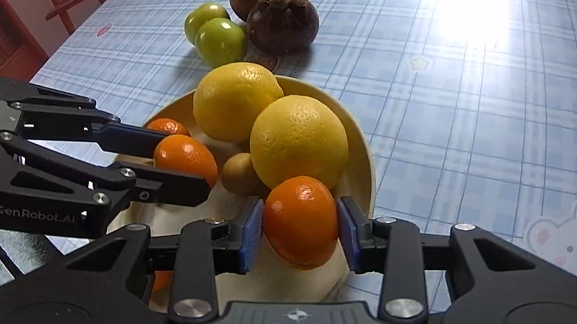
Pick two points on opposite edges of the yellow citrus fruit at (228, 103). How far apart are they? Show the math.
Actual span ~ 5.6 cm
Opposite edges: (205, 133), (259, 65)
Span in pixels = sqrt((259 - 205)**2 + (133 - 65)**2) = 87 px
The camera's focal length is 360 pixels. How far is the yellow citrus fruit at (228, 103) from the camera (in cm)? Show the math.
Distance = focal length * actual span / span in pixels = 360 * 5.6 / 87 = 23.2 cm
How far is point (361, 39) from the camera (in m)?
0.30
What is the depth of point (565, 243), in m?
0.15
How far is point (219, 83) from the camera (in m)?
0.22
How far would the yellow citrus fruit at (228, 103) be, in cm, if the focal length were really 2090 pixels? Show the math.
Distance = focal length * actual span / span in pixels = 2090 * 5.6 / 87 = 134.5 cm
